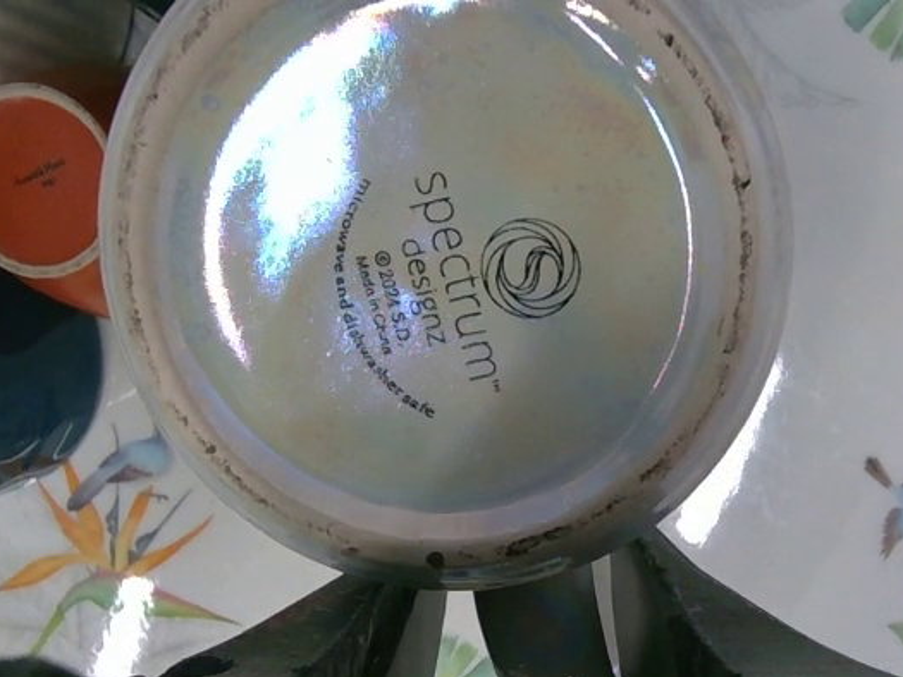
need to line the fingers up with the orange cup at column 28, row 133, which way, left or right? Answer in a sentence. For alignment with the orange cup at column 28, row 133, the direction of travel is left.
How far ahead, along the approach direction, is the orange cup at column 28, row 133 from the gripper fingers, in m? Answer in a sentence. The forward distance from the fingertips along the gripper's axis to the orange cup at column 28, row 133 is 0.057m.
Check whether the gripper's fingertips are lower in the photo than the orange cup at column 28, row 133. Yes.
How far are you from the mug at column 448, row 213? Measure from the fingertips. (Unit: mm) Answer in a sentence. Distance from the claw tips to the mug at column 448, row 213 is estimated at 76mm.
